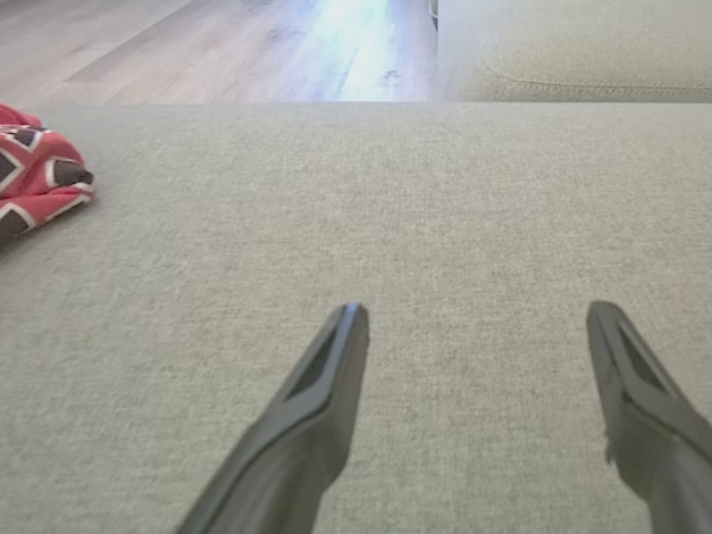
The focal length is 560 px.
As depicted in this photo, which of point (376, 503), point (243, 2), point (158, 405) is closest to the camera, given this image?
point (376, 503)

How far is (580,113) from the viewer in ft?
1.108

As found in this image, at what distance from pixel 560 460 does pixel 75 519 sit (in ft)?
0.413

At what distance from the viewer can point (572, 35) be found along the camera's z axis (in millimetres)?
569

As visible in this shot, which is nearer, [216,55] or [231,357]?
[231,357]

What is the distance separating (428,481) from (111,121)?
322 millimetres

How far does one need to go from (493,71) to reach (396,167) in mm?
344

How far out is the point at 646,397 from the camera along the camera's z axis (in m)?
0.074

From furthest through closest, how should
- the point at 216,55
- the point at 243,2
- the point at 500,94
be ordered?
1. the point at 243,2
2. the point at 216,55
3. the point at 500,94

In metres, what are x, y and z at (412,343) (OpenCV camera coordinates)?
(0.019, 0.025, 0.183)

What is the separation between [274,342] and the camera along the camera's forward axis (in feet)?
0.628

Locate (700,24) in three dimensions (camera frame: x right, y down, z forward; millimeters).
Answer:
(391, -283, 574)

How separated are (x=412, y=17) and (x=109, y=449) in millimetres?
2177

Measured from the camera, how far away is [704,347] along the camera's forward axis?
0.540ft

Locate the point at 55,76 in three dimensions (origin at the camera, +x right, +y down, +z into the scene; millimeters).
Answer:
(-793, -511, 1666)

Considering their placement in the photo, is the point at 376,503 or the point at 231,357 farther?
the point at 231,357

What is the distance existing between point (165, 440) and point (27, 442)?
0.039 m

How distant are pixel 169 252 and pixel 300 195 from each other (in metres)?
0.061

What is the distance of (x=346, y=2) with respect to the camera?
2304mm

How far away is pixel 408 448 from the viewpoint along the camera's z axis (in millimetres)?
154

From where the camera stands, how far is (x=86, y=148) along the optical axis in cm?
33.9

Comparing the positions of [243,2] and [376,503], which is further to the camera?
[243,2]

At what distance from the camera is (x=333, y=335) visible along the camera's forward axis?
9.5 centimetres
